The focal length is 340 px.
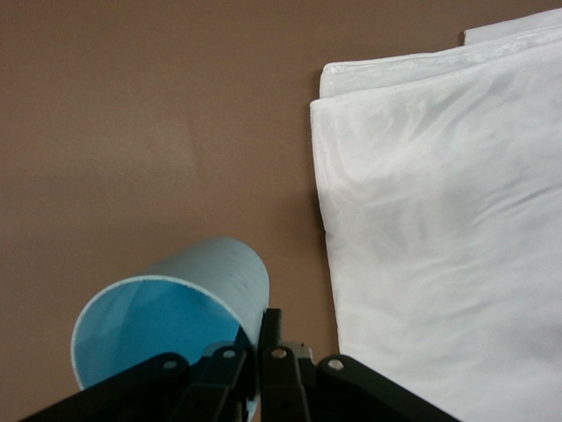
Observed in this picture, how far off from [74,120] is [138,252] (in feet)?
0.45

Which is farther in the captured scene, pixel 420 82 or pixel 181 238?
pixel 181 238

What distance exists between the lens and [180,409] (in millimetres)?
85

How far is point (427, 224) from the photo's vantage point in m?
0.30

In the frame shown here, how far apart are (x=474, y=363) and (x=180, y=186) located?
13.05 inches

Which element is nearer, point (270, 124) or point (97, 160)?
point (270, 124)

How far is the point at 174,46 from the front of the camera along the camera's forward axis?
0.29m

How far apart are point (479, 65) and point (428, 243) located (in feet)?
0.50

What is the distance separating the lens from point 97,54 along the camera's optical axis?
11.82 inches

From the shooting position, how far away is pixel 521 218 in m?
0.29

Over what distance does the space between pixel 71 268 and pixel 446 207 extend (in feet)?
1.23

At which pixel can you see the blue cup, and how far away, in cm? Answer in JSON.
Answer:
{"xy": [176, 308], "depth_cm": 20.5}

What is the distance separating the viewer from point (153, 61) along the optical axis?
29.8 centimetres

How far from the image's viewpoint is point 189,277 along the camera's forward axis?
5.05 inches

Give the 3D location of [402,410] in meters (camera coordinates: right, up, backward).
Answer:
(0.032, -0.052, -0.090)

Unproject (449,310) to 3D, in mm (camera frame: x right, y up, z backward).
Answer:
(157, -91, -320)

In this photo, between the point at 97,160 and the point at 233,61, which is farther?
the point at 97,160

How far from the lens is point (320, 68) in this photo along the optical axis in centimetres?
28.8
